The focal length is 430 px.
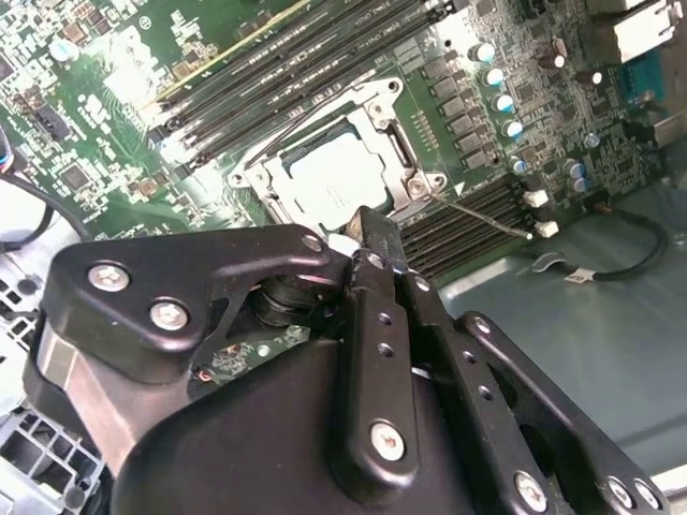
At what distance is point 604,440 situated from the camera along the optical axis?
91 millimetres

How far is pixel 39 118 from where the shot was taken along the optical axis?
21.3 cm

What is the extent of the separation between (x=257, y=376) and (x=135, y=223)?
0.655 feet

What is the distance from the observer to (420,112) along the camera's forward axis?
0.220 m

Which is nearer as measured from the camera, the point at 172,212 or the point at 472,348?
the point at 472,348

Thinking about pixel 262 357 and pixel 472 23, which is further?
pixel 262 357

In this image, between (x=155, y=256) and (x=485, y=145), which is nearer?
(x=155, y=256)

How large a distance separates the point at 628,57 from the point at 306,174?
0.157 m

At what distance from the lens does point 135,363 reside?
6.7 centimetres

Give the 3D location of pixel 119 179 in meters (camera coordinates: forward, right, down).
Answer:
(0.229, -0.121, -0.041)

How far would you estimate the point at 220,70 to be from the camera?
20.6 centimetres

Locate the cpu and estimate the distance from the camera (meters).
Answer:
(327,177), 0.225 meters

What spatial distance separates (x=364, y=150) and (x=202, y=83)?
0.285 feet

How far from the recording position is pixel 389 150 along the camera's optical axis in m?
0.222

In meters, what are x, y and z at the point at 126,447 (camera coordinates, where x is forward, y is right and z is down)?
(0.062, -0.032, 0.028)

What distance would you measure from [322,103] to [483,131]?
0.283 feet

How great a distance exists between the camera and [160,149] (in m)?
0.218

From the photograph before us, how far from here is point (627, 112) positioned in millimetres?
225
